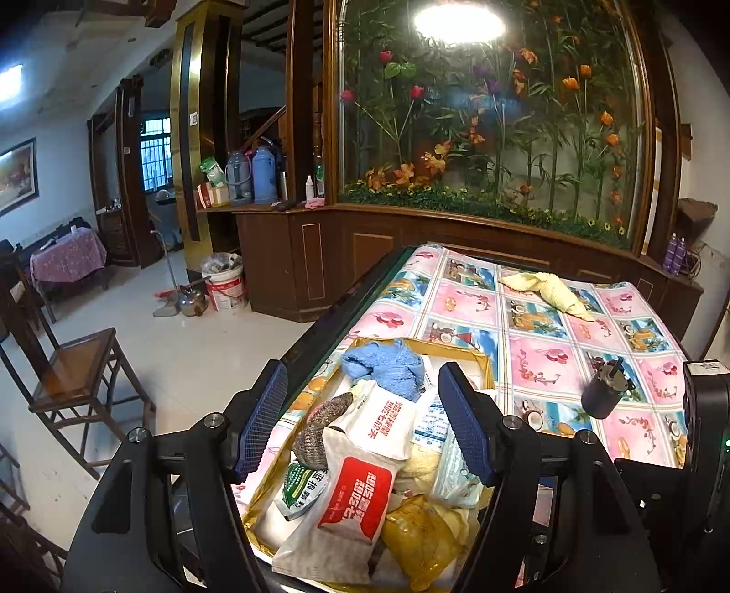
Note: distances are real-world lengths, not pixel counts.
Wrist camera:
Distance of point column 248, row 302 relative to point column 337, row 136? Answer in a sentence.
Answer: The real-world distance between point column 337, row 136 and point column 248, row 302 is approximately 1.30 m.
Does the gap between the lens and point column 337, row 136 exceed 2 m? Yes or no?
Answer: No.
How far does the camera sit from point column 539, row 162? Answer in a sentence.
Answer: The camera is separated from point column 539, row 162 by 1.09 m.
